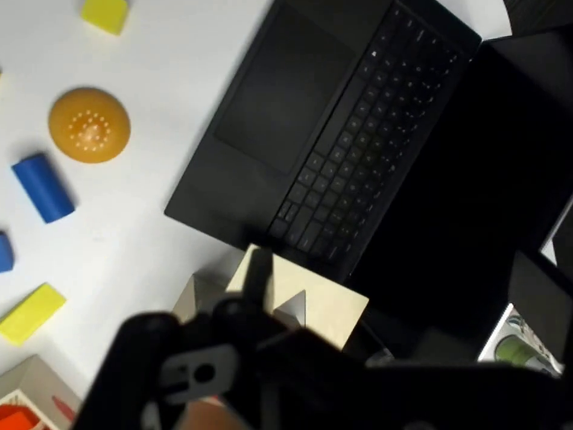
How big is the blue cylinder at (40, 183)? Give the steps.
Real size ≈ 6.0 cm
Endpoints: (26, 158), (60, 217)
Size in the image = √((60 - 26)² + (217 - 158)²) = 68 px
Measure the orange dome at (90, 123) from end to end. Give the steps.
Real size ≈ 6.9 cm
Endpoints: (73, 158), (106, 93)
Size in the image = √((106 - 73)² + (158 - 93)²) = 73 px
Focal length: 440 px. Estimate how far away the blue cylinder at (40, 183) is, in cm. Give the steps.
Distance = focal length × real size / size in the image = 440 × 6.0 / 68 = 38.8 cm
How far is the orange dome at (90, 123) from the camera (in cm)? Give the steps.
Distance = focal length × real size / size in the image = 440 × 6.9 / 73 = 41.6 cm
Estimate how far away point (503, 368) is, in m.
0.096
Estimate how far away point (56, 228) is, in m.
0.445
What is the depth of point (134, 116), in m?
0.439
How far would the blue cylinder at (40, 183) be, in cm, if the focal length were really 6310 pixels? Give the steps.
Distance = focal length × real size / size in the image = 6310 × 6.0 / 68 = 556.8 cm
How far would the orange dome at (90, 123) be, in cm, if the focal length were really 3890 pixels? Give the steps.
Distance = focal length × real size / size in the image = 3890 × 6.9 / 73 = 367.7 cm
